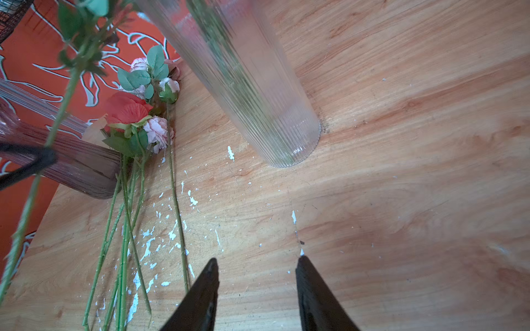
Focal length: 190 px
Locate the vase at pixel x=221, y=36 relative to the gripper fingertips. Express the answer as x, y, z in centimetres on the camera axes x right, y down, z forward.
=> (-2.4, -13.0, 3.3)
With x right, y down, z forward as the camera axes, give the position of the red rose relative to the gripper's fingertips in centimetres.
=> (-24.8, -14.2, 25.8)
